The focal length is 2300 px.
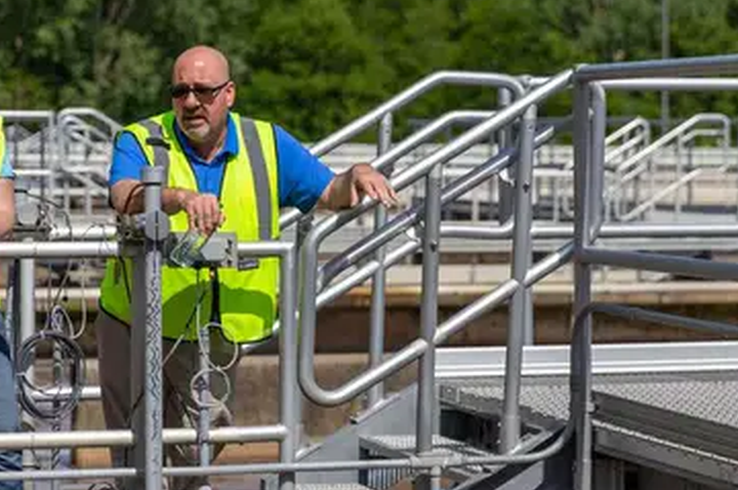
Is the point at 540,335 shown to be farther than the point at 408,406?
Yes

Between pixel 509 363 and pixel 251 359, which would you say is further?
pixel 251 359

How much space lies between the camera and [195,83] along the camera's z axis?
23.2ft

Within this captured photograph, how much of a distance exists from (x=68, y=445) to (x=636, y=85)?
2.87m

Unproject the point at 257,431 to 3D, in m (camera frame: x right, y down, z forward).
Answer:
(-0.33, 0.55, 6.71)

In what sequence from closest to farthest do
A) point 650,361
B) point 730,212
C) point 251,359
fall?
point 650,361 → point 251,359 → point 730,212

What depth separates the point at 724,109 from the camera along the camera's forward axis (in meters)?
74.7

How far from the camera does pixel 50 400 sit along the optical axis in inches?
293

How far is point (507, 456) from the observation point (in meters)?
7.17

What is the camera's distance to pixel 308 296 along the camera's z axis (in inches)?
275

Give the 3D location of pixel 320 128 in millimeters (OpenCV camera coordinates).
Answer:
(-1546, -3751, 73685)

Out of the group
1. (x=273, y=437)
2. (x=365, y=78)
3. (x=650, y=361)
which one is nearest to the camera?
(x=273, y=437)

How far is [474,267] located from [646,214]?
307cm

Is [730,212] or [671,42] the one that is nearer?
[730,212]

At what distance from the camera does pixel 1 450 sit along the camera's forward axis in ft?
21.7

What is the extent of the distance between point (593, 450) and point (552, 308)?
12.3 metres

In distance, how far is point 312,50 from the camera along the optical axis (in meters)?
73.7

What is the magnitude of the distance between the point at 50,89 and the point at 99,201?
44.5 meters

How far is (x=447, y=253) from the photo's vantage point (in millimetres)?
22798

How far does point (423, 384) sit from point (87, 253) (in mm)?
1200

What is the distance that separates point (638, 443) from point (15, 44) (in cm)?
6233

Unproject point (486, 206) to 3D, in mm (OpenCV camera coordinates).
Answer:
(1392, -461, 27217)

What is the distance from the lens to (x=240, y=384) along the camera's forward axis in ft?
54.4
